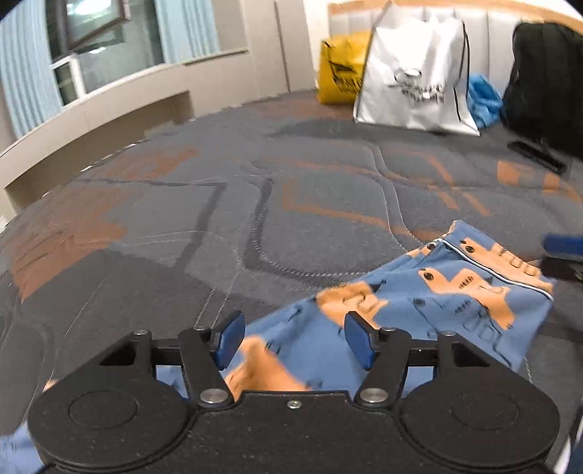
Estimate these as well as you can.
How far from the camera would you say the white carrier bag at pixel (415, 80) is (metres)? 0.483 m.
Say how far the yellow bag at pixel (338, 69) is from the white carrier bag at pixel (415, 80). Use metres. 0.299 m.
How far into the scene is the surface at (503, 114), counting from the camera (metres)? 0.603 m.
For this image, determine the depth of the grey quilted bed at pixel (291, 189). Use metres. 0.388 m.
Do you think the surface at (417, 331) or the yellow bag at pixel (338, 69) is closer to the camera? The surface at (417, 331).
